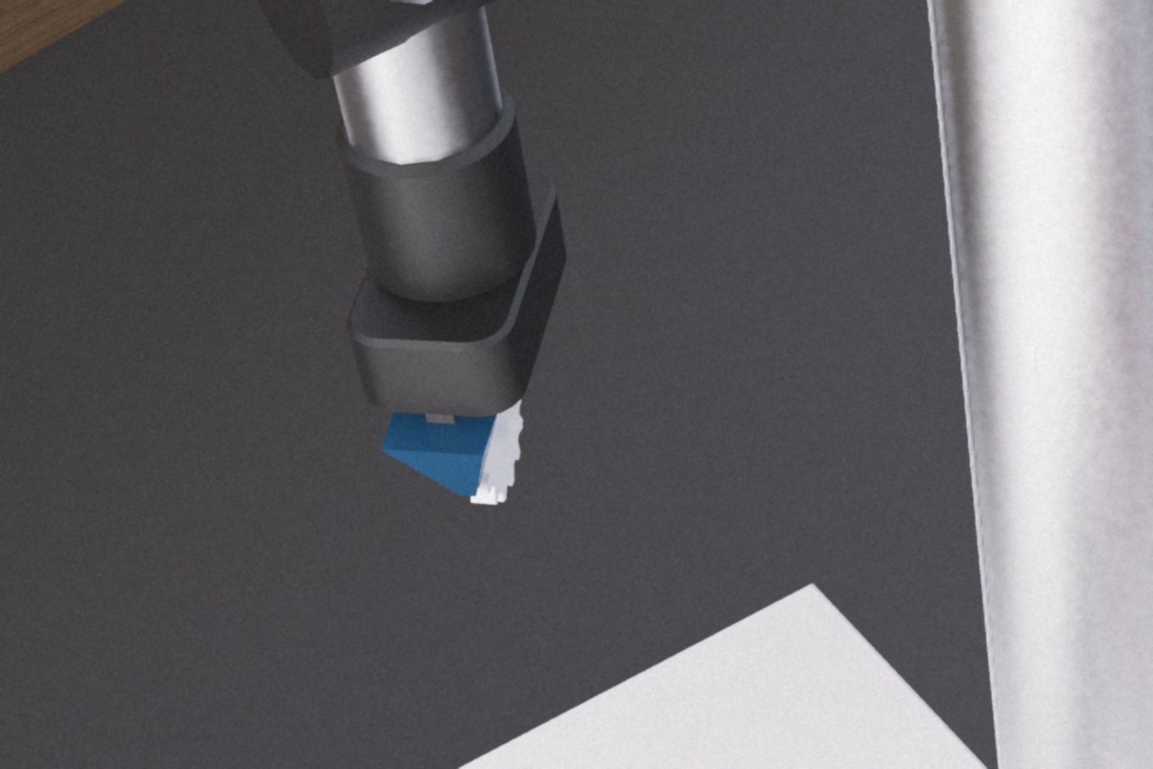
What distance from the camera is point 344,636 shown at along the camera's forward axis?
6.603 feet

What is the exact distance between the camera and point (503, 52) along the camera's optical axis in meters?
2.877

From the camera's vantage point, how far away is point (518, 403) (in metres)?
0.771

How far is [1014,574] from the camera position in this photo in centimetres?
38.2

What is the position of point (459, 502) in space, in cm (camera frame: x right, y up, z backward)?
(-12.6, -12.8, -213.7)

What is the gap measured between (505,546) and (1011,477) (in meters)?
1.720

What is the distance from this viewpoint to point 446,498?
214.6 cm

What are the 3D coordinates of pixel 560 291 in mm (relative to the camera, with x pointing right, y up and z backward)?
(-19, 113, -2399)

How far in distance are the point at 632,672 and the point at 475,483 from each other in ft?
4.001

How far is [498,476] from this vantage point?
749 millimetres

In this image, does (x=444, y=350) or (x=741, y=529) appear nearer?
(x=444, y=350)

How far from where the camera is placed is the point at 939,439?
2072mm

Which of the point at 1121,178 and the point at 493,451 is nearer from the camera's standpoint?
the point at 1121,178

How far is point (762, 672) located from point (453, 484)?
0.168 metres

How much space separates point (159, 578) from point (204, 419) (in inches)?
10.38

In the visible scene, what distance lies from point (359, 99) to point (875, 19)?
222.6 centimetres

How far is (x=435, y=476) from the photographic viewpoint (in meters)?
0.708

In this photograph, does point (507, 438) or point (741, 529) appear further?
point (741, 529)

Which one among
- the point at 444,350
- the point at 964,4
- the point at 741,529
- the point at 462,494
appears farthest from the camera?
the point at 741,529

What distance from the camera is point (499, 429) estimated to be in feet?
2.491

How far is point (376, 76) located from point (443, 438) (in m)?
0.136

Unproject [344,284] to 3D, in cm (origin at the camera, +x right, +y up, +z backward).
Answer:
(-29.2, 12.5, -249.6)

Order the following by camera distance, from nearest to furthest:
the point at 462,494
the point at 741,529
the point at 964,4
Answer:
1. the point at 964,4
2. the point at 462,494
3. the point at 741,529
